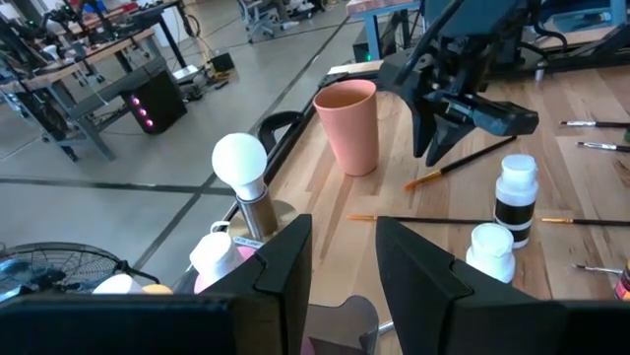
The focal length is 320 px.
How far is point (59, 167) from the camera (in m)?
3.23
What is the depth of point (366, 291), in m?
0.33
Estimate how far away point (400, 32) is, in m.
2.57
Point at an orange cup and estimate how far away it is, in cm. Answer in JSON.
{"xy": [352, 117], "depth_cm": 40.8}
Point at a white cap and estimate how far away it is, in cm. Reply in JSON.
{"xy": [519, 167], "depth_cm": 27.3}
